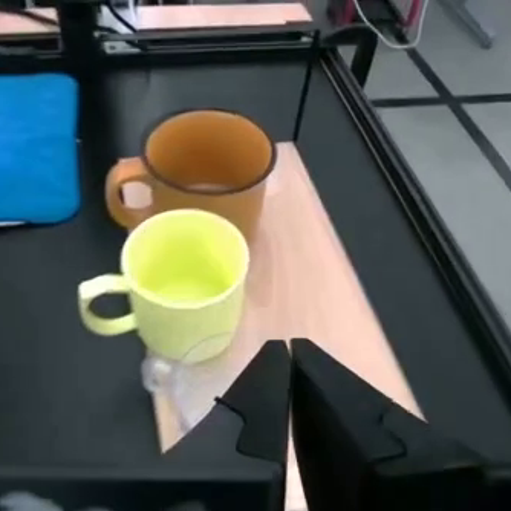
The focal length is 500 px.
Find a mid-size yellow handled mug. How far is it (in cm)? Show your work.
Position in the image: (185, 250)
Opposite edges: (145, 342), (192, 209)
Span in pixels = √((192 - 145)² + (342 - 209)²) = 141 px
Actual span ≈ 10.1 cm
Distance = focal length × actual span / span in pixels = 500 × 10.1 / 141 = 35.8 cm
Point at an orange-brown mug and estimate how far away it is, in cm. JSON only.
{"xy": [207, 162], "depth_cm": 45.0}
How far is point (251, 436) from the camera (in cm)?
6.4
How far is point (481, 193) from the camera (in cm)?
197.0
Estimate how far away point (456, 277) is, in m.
0.512
